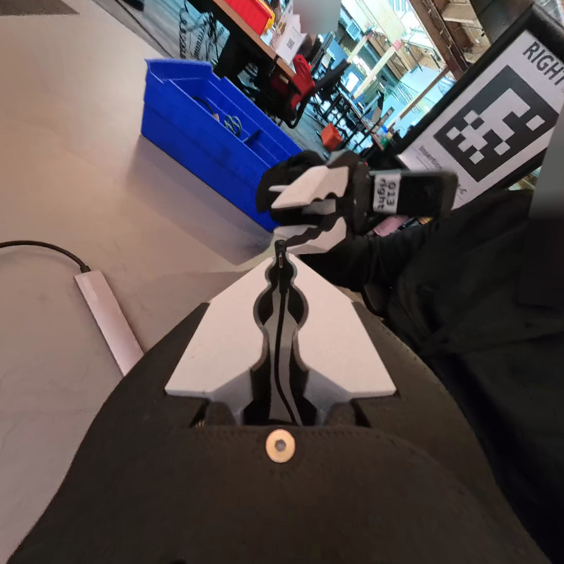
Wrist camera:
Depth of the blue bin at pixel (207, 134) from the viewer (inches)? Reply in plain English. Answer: Approximately 14.0 in.
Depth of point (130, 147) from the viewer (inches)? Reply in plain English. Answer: Approximately 13.9 in.
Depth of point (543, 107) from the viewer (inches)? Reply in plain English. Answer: Approximately 17.9 in.
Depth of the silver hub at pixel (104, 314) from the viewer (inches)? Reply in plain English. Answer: Approximately 8.5 in.
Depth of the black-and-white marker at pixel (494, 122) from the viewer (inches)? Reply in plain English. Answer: Approximately 19.5 in.
